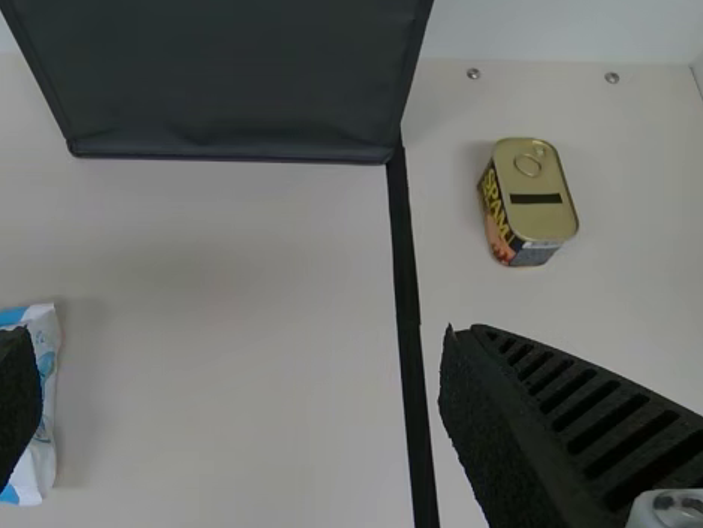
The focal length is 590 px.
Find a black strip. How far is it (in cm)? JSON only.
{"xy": [398, 202], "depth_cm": 51.4}
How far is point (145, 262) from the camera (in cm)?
48.5
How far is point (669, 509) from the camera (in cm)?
6.2
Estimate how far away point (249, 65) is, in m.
0.437
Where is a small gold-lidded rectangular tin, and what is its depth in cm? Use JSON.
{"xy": [525, 195], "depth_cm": 46.6}
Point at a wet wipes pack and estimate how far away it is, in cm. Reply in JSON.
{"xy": [33, 477], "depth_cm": 39.7}
